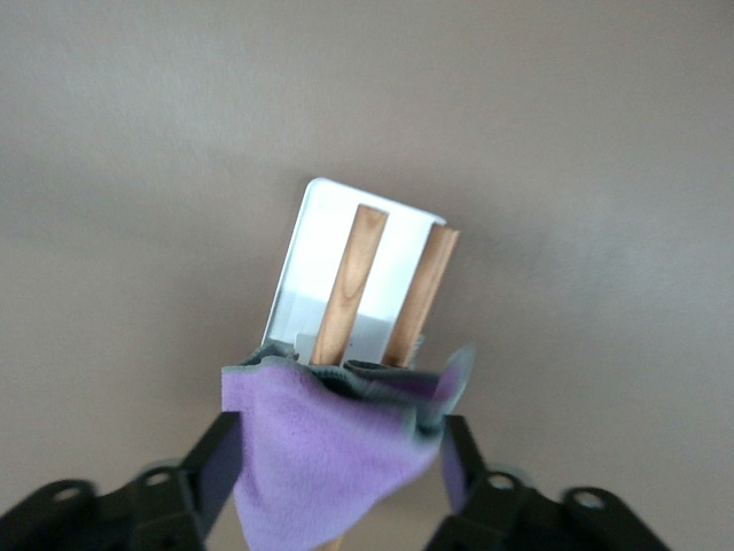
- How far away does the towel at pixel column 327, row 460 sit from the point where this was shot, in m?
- 0.205 m
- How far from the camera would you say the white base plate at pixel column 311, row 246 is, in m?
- 0.328 m
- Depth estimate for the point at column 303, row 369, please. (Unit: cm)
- 20.6 cm
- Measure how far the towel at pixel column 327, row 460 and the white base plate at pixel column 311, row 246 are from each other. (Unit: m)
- 0.165 m
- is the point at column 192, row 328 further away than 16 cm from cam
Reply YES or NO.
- YES
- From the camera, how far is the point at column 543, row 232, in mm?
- 346 mm
